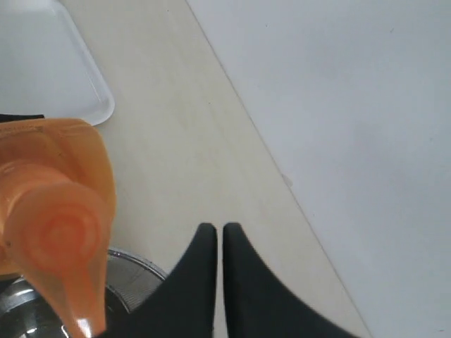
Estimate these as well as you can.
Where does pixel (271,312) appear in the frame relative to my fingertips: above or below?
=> below
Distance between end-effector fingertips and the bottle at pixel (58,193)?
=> approx. 55 millimeters
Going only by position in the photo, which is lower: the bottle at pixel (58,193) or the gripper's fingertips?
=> the gripper's fingertips
